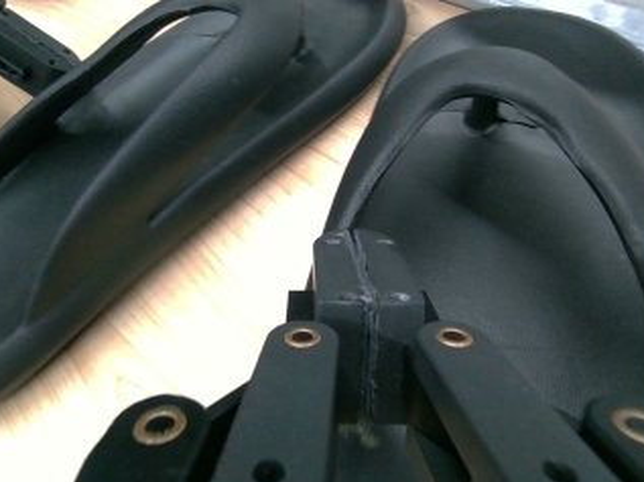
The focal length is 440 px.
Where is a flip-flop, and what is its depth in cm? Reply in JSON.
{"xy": [159, 127], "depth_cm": 15.3}
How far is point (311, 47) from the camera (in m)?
0.206
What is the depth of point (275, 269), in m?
0.179
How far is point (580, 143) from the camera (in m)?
0.098
